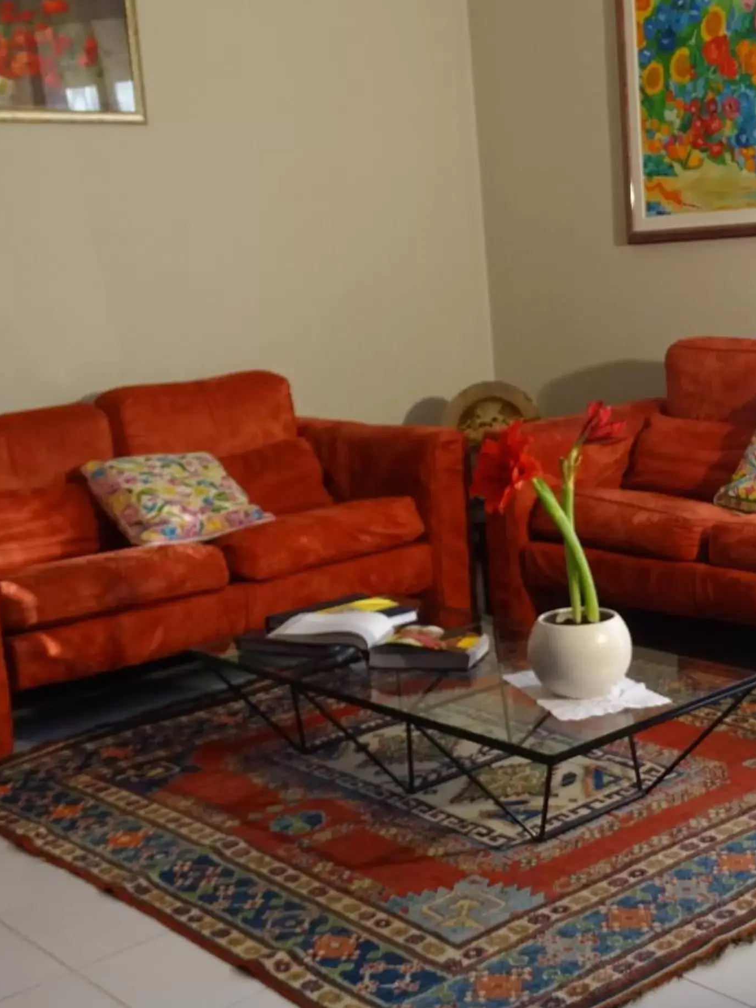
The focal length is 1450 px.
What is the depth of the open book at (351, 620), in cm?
326.8
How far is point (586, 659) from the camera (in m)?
2.90
